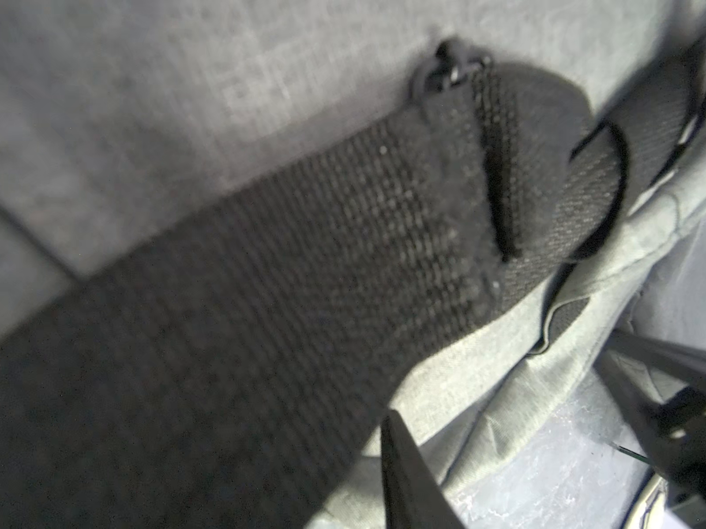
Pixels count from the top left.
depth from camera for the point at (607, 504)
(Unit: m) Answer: 0.366 m from the camera.
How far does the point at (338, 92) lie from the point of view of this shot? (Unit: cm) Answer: About 6.5 cm.
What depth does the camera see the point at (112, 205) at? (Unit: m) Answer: Somewhere near 0.057 m.
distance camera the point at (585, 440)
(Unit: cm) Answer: The point at (585, 440) sits about 29.6 cm away.
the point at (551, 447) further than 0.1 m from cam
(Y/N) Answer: Y
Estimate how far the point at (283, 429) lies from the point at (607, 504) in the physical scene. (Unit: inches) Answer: Around 18.8 in.
